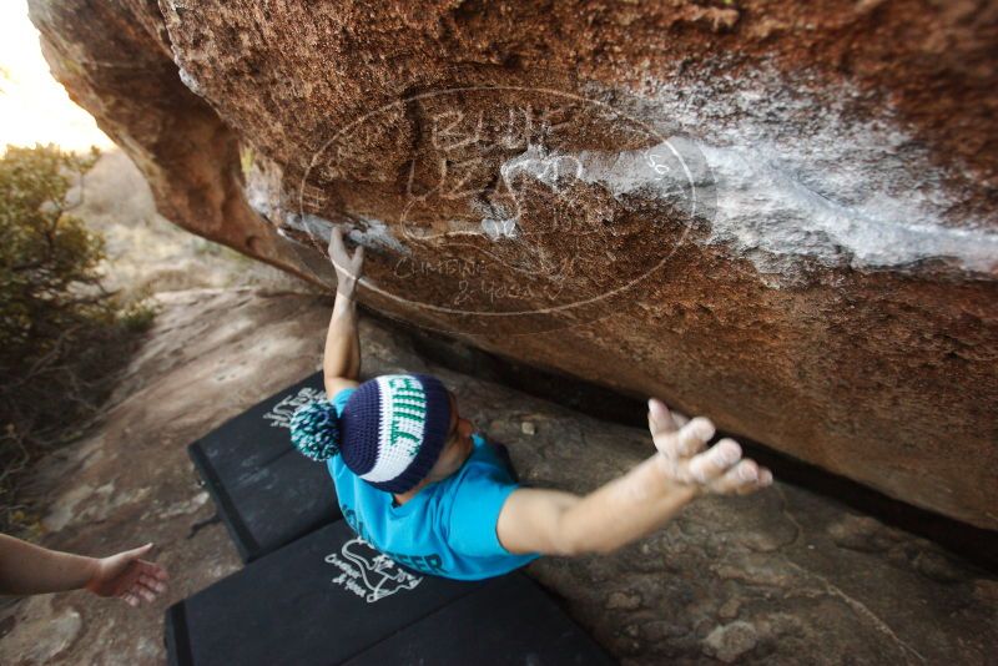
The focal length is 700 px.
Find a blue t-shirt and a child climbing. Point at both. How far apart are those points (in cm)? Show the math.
Blue t-shirt: at (434, 515), depth ≈ 124.7 cm
Child climbing: at (470, 482), depth ≈ 123.6 cm
Offset across the image ≈ 9.0 cm
Depth offset = 124.7 − 123.6 = 1.1 cm
Total distance = √(offset across the image² + depth offset²) = √(9.0² + 1.1²) = 9.1 cm
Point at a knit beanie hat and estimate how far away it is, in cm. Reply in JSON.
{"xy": [379, 429], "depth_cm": 117.3}
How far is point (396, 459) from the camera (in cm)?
116.8
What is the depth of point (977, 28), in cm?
66.3
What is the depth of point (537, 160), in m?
1.119
